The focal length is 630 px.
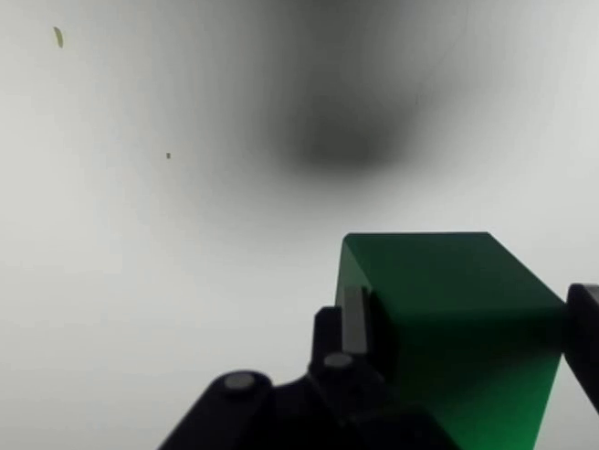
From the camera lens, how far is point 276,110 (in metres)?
0.351

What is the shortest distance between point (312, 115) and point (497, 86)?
0.104 meters

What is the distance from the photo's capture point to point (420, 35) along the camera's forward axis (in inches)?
12.65

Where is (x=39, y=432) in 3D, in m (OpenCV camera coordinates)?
(-0.245, 0.197, 0.609)

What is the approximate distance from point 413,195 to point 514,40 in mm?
116

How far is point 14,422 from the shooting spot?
0.594m

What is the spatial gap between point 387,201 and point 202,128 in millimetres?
128

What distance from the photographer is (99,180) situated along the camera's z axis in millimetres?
385

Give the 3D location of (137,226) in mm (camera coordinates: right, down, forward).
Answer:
(-104, 1, 413)

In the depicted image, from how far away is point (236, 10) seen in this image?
0.309 m

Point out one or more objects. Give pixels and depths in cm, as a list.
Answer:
- green block (456, 358): 15.5 cm

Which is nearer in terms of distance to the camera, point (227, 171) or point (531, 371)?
point (531, 371)

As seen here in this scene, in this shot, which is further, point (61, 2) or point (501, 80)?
point (501, 80)

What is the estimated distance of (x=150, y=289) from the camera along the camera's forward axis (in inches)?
18.12

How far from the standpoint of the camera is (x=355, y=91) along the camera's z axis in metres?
0.344

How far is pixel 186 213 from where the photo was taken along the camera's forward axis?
1.333ft

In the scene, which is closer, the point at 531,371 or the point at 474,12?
the point at 531,371
